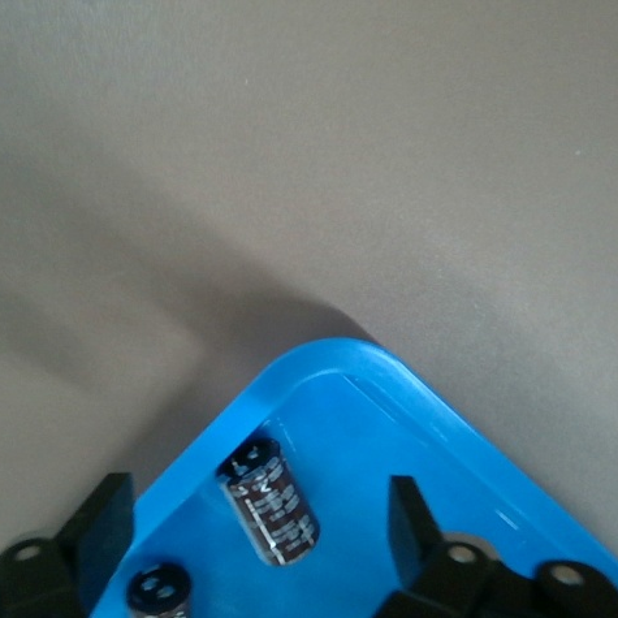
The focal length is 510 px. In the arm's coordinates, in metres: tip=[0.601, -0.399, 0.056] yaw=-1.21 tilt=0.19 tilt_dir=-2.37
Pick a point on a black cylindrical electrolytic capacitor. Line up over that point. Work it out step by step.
Black cylindrical electrolytic capacitor: at (259, 487)
Spot straight below the gripper: (257, 440)
Offset right in the image ≈ 0.000 m
Offset up in the image ≈ -0.014 m
Image right, in the arm's axes = (cos(yaw), sin(yaw)) = (cos(-1.21), sin(-1.21)) = (0.353, -0.936)
Image up, in the arm's axes = (-sin(yaw), cos(yaw)) = (0.936, 0.353)
Move = offset right · image right + offset up · image up = 0.000 · (0.353, -0.936) + (-0.014) · (0.936, 0.353) = (-0.013, -0.005) m
New position = tip + move = (0.601, -0.399) + (-0.013, -0.005) = (0.588, -0.404) m
Distance to move = √((-0.013)² + (-0.005)²) = 0.014 m
Lined up to begin with (within 0.02 m)? 0.014 < 0.02, so yes
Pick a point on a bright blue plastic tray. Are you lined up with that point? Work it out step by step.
Bright blue plastic tray: at (355, 422)
Spot straight below the gripper: (257, 440)
Offset right in the image ≈ 0.043 m
Offset up in the image ≈ -0.001 m
Image right, in the arm's axes = (cos(yaw), sin(yaw)) = (cos(-1.21), sin(-1.21)) = (0.353, -0.936)
Image up, in the arm's axes = (-sin(yaw), cos(yaw)) = (0.936, 0.353)
Move = offset right · image right + offset up · image up = 0.043 · (0.353, -0.936) + (-0.001) · (0.936, 0.353) = (0.014, -0.041) m
New position = tip + move = (0.601, -0.399) + (0.014, -0.041) = (0.615, -0.440) m
Distance to move = √(0.014² + (-0.041)²) = 0.043 m
Lined up (within 0.02 m)? 0.043 ≥ 0.02, so no
